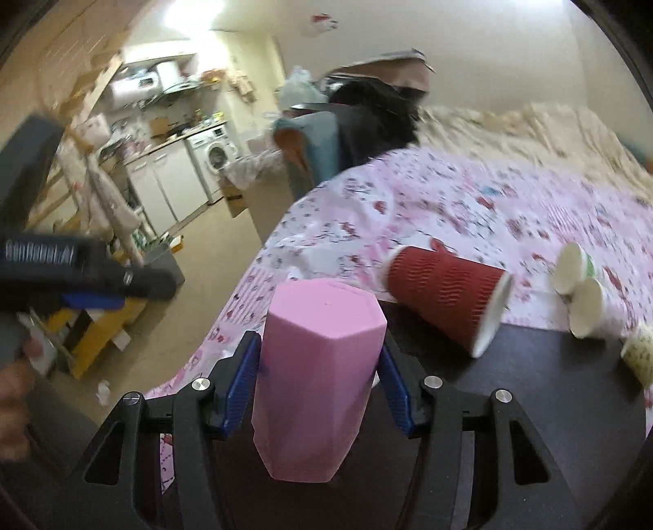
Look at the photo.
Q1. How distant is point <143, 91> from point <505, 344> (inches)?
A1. Just about 121.4 inches.

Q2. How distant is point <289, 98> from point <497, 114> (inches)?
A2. Just about 46.5 inches.

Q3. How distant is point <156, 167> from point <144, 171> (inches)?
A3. Just about 5.4 inches.

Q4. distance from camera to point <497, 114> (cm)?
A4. Roughly 95.7 centimeters.

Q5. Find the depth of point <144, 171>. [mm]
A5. About 1739 millimeters.

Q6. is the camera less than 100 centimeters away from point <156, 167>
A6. no

